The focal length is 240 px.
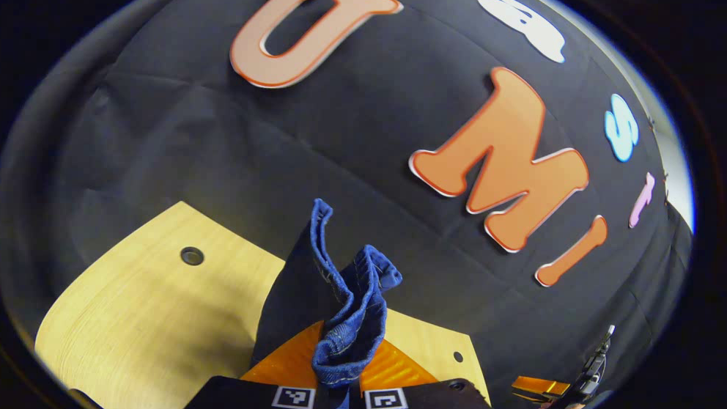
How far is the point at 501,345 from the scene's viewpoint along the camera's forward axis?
737mm

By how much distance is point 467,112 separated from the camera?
0.333m

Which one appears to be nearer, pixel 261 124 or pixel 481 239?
pixel 261 124

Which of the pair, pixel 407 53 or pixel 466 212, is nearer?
pixel 407 53

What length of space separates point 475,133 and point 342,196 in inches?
10.88

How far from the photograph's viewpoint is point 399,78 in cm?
31.5

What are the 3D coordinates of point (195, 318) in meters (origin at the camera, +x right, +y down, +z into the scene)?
(-0.293, 0.222, 0.287)

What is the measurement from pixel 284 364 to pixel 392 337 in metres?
0.605

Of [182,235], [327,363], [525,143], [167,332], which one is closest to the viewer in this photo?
[327,363]

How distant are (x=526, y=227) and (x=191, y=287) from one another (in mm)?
733

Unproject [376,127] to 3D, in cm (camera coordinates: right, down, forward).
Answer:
(2.3, -14.4, 36.6)

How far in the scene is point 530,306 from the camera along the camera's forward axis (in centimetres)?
62.6

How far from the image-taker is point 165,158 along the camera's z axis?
0.432m

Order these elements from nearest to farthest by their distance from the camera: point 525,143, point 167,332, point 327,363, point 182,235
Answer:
1. point 327,363
2. point 167,332
3. point 525,143
4. point 182,235

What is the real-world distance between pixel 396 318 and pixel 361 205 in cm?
45.7

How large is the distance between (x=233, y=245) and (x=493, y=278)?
707 mm

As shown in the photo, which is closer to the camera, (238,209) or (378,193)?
(378,193)

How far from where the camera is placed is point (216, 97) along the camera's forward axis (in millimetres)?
366

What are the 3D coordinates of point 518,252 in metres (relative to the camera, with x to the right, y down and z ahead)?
(0.402, 0.127, 0.497)

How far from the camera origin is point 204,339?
0.263 metres

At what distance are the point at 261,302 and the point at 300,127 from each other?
40.7 centimetres

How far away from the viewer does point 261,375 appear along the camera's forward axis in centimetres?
6.5

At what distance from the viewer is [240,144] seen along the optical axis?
419 millimetres
